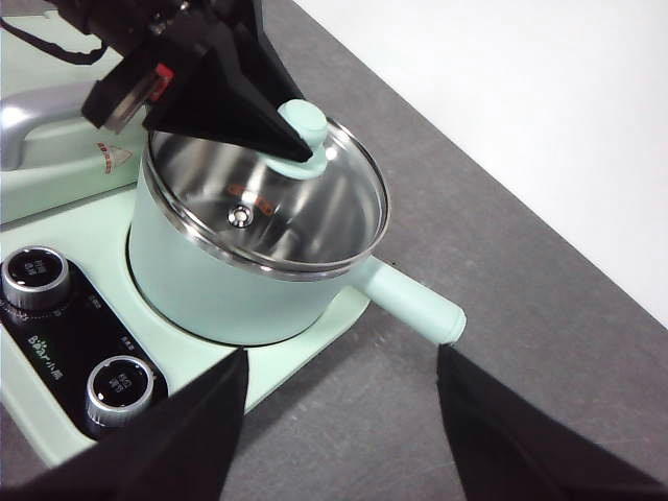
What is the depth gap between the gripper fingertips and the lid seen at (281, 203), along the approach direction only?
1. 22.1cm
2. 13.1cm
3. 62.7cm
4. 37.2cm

1

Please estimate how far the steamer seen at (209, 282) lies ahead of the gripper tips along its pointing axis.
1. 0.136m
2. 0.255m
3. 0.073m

1

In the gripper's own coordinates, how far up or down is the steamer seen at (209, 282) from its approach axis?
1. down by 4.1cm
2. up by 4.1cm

1

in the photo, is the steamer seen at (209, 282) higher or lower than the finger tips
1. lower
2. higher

2

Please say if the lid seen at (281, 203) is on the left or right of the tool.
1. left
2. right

1

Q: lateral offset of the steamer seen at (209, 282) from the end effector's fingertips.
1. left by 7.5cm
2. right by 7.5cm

1

